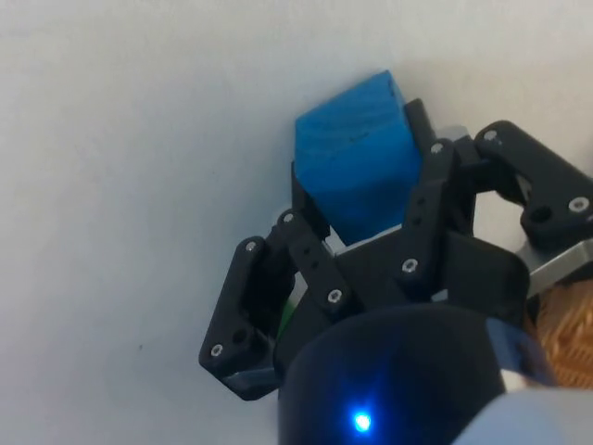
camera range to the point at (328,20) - 250 mm.
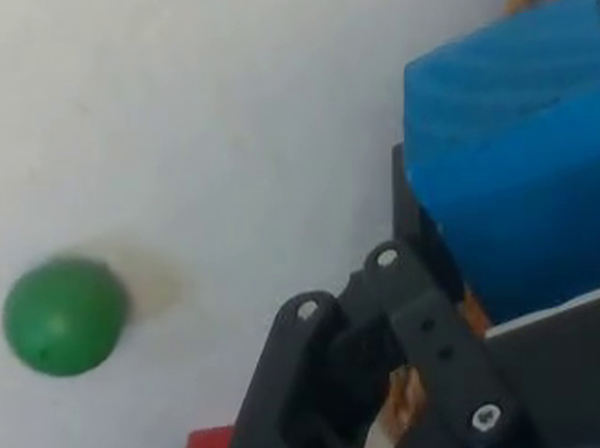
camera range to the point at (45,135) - 414 mm.
